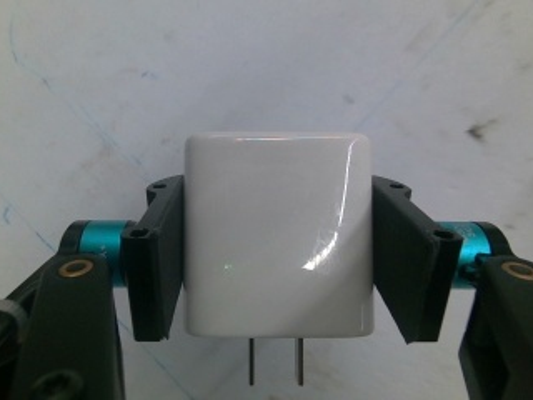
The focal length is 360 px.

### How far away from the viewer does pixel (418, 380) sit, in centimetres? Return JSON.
{"value_cm": 15.0}

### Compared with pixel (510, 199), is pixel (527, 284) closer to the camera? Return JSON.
{"value": true}

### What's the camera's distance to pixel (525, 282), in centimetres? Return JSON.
{"value_cm": 7.0}

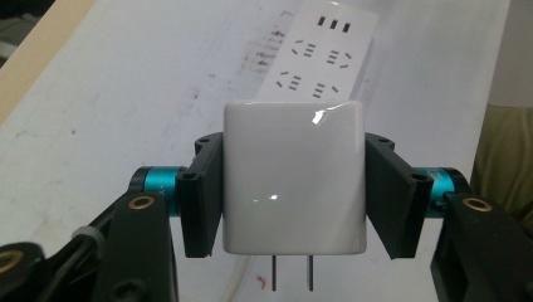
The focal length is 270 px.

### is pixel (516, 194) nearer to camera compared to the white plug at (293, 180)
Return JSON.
{"value": false}

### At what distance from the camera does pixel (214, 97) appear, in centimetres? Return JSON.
{"value_cm": 30.9}

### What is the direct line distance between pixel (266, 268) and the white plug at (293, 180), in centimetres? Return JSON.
{"value_cm": 18.1}

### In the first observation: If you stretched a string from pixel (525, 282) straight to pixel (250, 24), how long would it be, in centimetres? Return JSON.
{"value_cm": 15.8}

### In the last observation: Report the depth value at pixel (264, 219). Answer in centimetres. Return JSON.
{"value_cm": 9.0}

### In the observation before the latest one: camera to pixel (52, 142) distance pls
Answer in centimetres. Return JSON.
{"value_cm": 16.6}

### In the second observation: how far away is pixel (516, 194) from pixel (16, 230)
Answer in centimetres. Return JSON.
{"value_cm": 61.7}

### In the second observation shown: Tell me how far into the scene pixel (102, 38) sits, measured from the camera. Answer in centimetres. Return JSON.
{"value_cm": 35.5}

